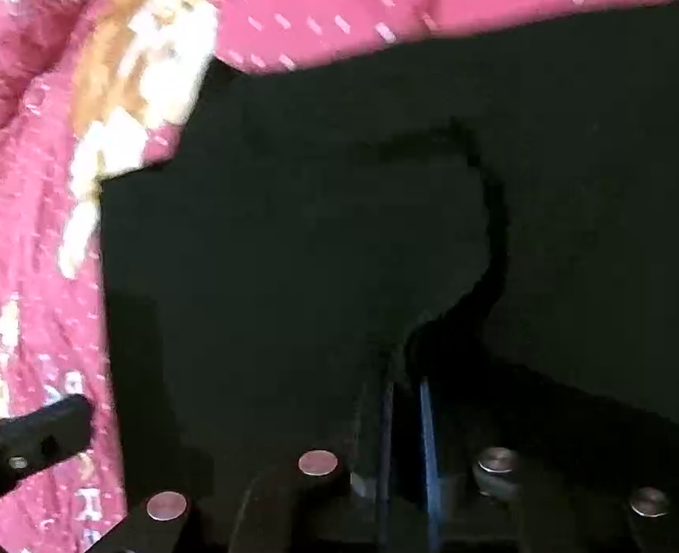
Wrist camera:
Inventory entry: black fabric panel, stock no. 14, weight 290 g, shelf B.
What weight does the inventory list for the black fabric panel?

The inventory lists its weight as 290 g.

How far is the point at (563, 226) from where the picture was taken? (in centimetres)

about 11.2 centimetres

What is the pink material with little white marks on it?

A patterned cloth

Which is the closer of the two, the point at (12, 51) or the point at (502, 117)?

the point at (502, 117)

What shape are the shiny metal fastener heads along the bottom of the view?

Round

Compare the point at (161, 71) with the point at (302, 59): which one is closer to the camera?

the point at (302, 59)

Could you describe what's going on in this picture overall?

A dark gripper reaches in from the bottom of the view, with its jaws at a fold in a piece of black fabric. The black fabric lies over a pink patterned cloth, which shows along the left side and the top.

